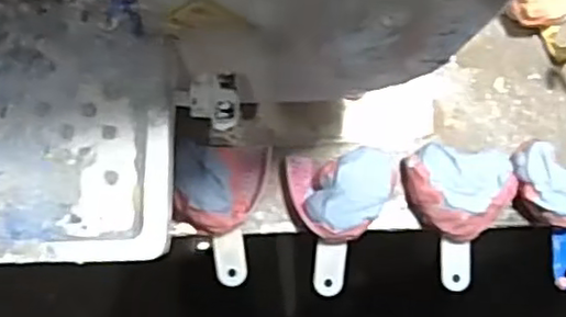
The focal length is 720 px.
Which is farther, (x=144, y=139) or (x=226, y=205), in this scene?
(x=226, y=205)

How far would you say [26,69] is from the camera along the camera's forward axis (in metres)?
0.326

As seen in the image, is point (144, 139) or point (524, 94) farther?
point (524, 94)

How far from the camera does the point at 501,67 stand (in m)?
0.520

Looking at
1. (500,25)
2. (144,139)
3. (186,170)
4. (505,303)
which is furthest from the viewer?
(505,303)

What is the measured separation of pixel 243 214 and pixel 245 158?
0.038 meters

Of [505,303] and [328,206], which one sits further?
[505,303]

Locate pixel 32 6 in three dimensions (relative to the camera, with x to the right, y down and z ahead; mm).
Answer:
(-112, -68, 329)

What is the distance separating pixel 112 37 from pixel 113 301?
3.459ft

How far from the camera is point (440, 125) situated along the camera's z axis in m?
0.511

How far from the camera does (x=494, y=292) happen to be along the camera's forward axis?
4.575ft

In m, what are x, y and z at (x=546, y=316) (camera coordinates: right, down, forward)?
(0.517, 0.310, 1.392)

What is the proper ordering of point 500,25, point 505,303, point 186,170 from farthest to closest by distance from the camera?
point 505,303 → point 500,25 → point 186,170

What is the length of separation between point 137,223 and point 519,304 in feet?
4.007

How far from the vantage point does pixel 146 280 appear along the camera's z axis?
1325mm

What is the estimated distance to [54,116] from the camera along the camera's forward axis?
32.4 cm

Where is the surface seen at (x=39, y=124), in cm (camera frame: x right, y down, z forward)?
(-10.7, -1.5, 32.3)

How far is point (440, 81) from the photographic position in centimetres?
51.3

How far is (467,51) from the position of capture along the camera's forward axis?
513 millimetres

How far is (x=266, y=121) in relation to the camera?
0.511 m

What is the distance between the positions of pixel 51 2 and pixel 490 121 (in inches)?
12.49

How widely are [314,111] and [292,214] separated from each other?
7.7cm

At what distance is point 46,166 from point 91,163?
1.9 cm
